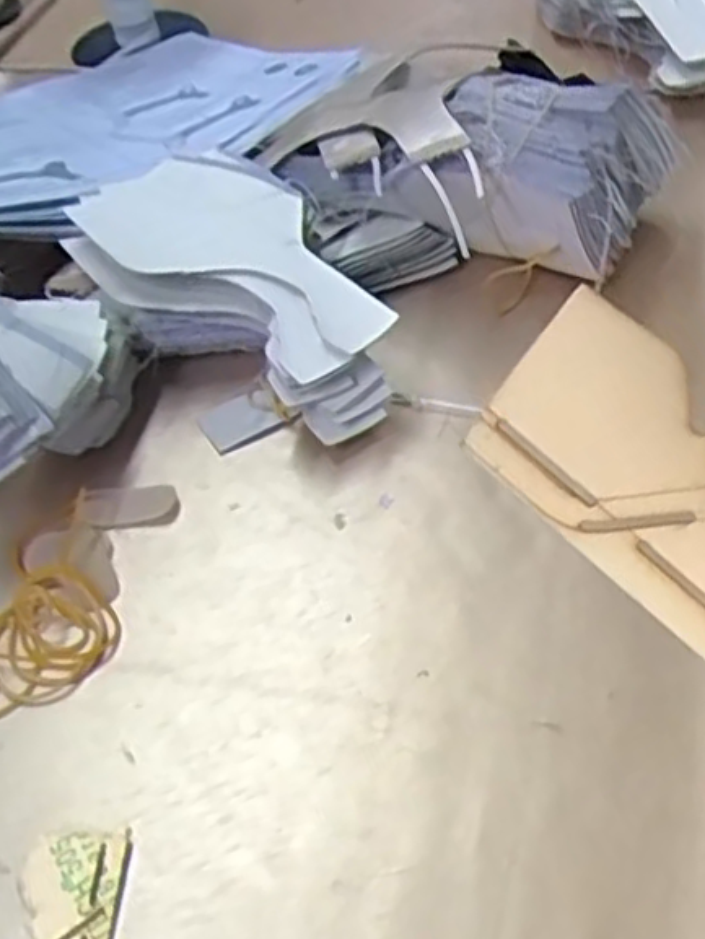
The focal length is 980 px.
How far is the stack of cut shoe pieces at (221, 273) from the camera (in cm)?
47.2
